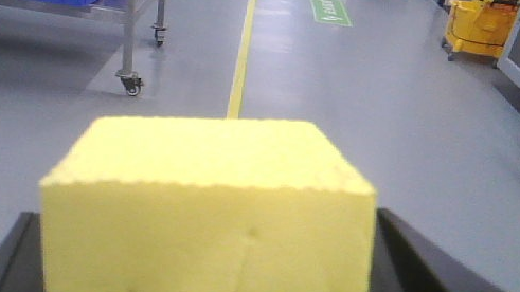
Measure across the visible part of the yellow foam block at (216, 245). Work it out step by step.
Physical size ≈ 5.0 cm
Endpoints: (41, 245), (372, 245)
Size in the image = 372 - 41 = 331 px
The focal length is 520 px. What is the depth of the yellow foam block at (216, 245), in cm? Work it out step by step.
Depth = focal length · physical size / size in the image = 520 · 5.0 / 331 = 7.9 cm
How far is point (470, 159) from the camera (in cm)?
216.4
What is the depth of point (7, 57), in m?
2.56
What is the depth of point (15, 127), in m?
2.00
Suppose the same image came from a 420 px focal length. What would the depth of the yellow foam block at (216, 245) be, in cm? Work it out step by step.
Depth = focal length · physical size / size in the image = 420 · 5.0 / 331 = 6.3 cm
